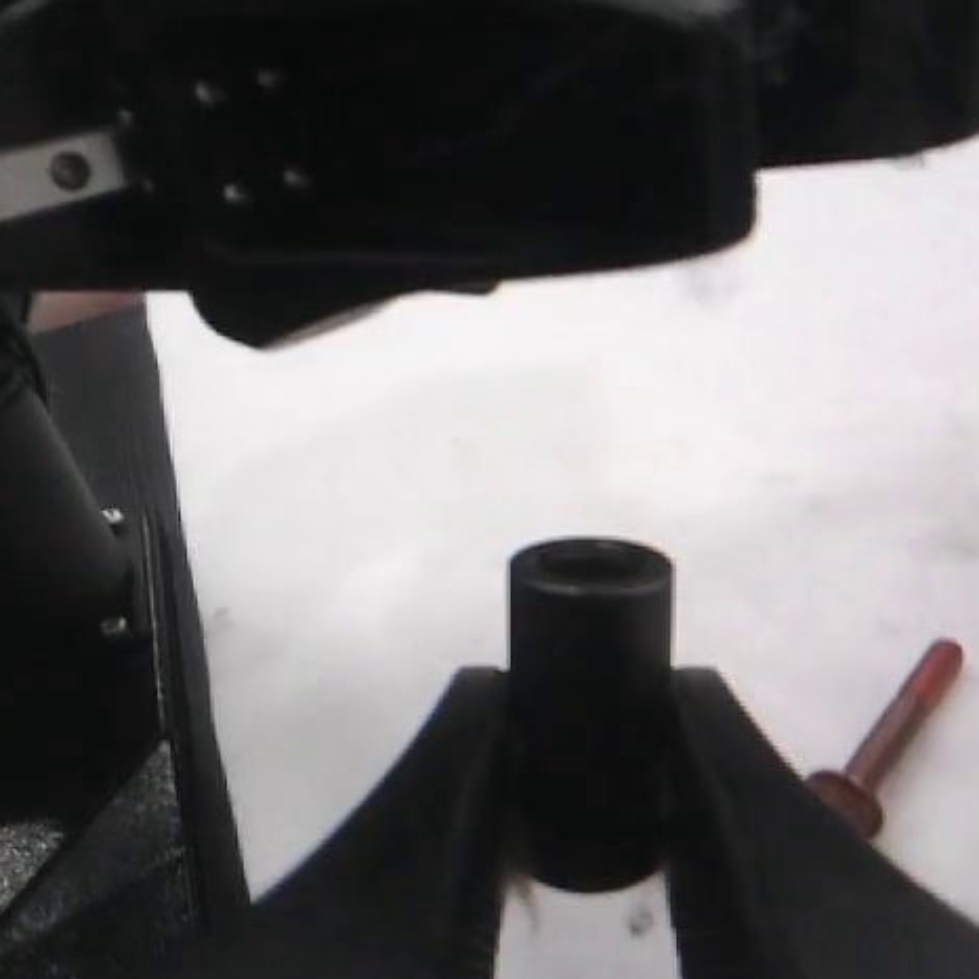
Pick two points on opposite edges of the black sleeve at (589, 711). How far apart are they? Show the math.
True size: about 3.6 cm
Edges: (587, 891), (592, 539)
Apparent size = sqrt((592 - 587)^2 + (891 - 539)^2) = 352 px
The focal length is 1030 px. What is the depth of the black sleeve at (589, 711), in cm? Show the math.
Distance from the camera = focal length * true size / apparent size = 1030 * 3.6 / 352 = 10.5 cm
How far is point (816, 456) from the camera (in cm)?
38.6
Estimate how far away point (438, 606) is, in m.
0.351
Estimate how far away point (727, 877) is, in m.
0.081
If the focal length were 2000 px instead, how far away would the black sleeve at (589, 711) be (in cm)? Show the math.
Distance from the camera = focal length * true size / apparent size = 2000 * 3.6 / 352 = 20.5 cm
